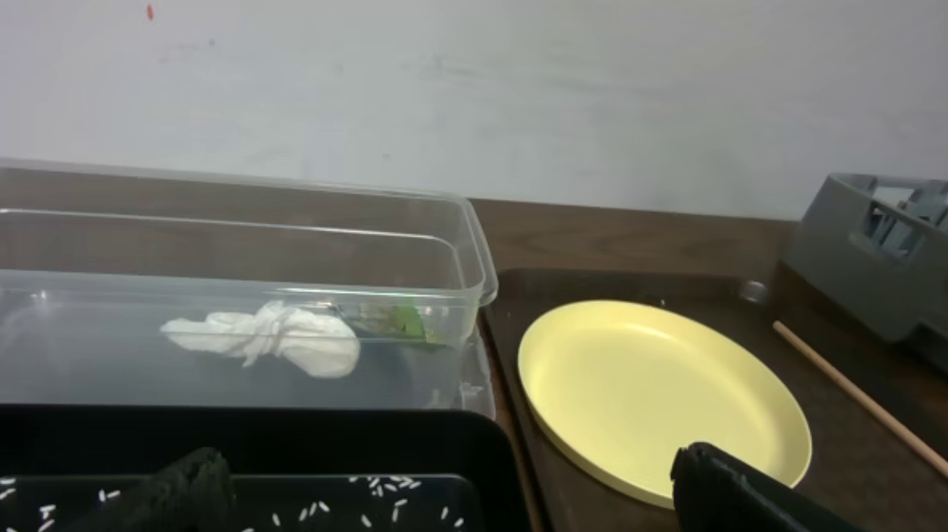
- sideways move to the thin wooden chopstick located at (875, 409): 0.30 m right
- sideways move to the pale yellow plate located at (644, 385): 0.14 m right
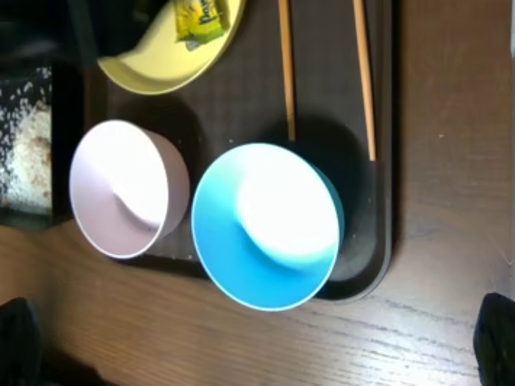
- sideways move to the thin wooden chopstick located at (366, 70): 0.08 m right
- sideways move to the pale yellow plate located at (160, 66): 0.08 m left
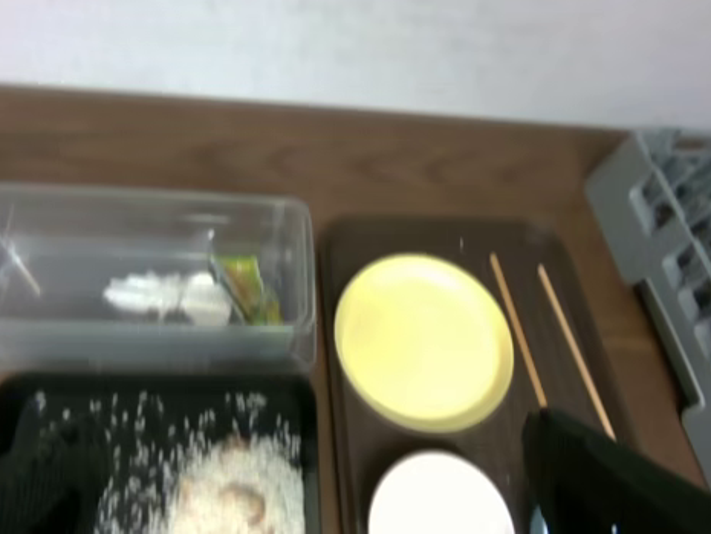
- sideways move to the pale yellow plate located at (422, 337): 0.11 m right
